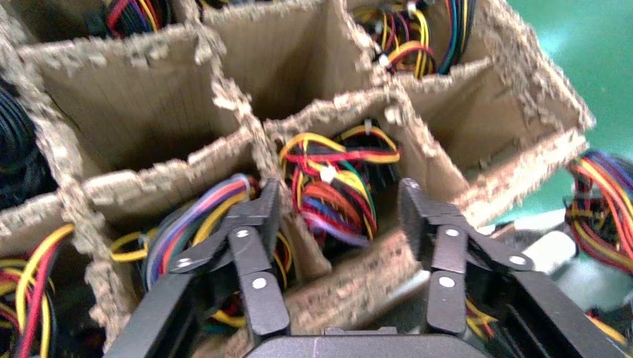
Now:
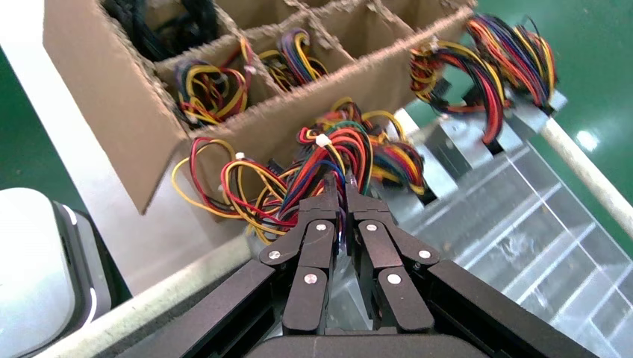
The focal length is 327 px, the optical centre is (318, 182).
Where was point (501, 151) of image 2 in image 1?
out of view
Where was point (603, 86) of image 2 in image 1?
out of view
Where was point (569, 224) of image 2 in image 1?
out of view
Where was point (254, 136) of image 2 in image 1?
out of view
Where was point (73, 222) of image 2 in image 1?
hidden
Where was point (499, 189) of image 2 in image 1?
out of view
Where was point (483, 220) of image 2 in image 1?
out of view
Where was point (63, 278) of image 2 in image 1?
out of view
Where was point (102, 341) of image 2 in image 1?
out of view
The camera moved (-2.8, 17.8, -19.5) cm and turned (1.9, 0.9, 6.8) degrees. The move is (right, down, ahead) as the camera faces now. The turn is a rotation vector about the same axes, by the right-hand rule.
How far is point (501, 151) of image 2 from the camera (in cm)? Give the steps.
Match in image 1: out of view, so can't triangulate
Depth ≈ 37.0 cm
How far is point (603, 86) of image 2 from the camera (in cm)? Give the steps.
Match in image 1: out of view, so can't triangulate
Depth ≈ 189.8 cm
